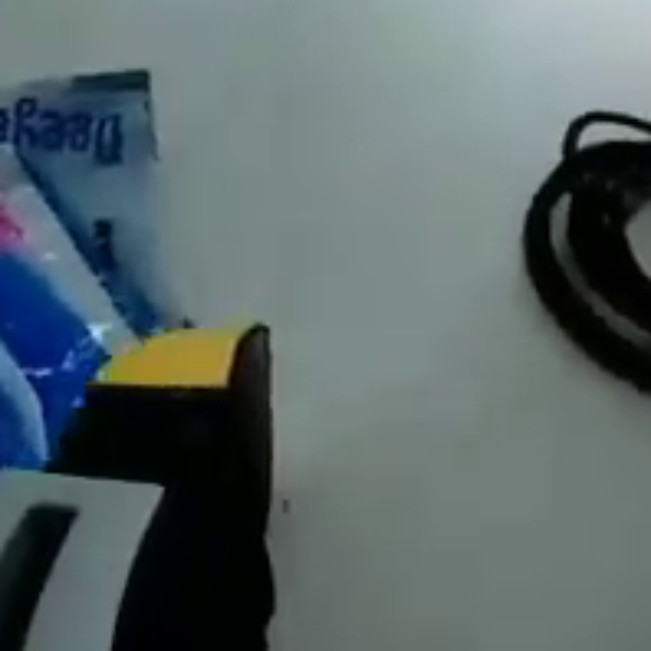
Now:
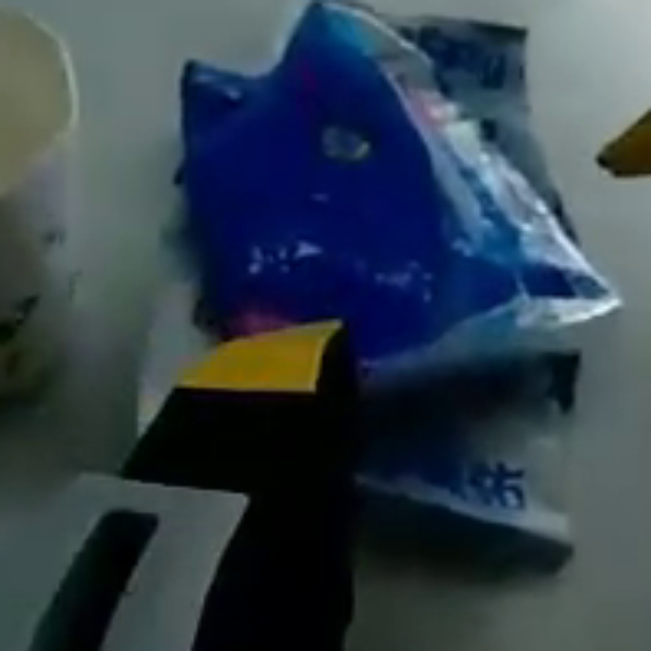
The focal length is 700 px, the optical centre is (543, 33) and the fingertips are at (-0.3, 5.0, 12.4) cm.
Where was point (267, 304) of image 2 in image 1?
out of view
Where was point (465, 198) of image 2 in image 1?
[16, 388]
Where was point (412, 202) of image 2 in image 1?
out of view
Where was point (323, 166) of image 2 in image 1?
out of view
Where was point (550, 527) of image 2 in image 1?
out of view
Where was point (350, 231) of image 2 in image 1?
out of view
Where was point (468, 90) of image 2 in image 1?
[77, 179]
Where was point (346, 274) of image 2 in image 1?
out of view
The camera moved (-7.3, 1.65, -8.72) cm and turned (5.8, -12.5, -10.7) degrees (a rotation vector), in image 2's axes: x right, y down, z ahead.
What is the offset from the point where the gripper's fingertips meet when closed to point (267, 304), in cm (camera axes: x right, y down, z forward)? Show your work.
Same point in image 1: out of view, so can't triangulate
Estimated depth ≈ 15.9 cm
Right of the camera ≈ -7.0 cm
Down from the camera ≈ 6.9 cm
Offset = (right, down, depth) - fingertips = (-7.0, 6.9, 15.9) - (-0.3, 5.0, 12.4) = (-6.7, 1.9, 3.5) cm
Between the fingers? no
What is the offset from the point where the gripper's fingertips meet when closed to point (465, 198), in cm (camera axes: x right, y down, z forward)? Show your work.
Same point in image 1: (16, 388)
Lens distortion: too large to triangulate
Estimated depth ≈ 19.7 cm
Right of the camera ≈ -2.3 cm
Down from the camera ≈ 4.8 cm
Offset = (right, down, depth) - fingertips = (-2.3, 4.8, 19.7) - (-0.3, 5.0, 12.4) = (-2.0, -0.2, 7.3) cm
Between the fingers? no
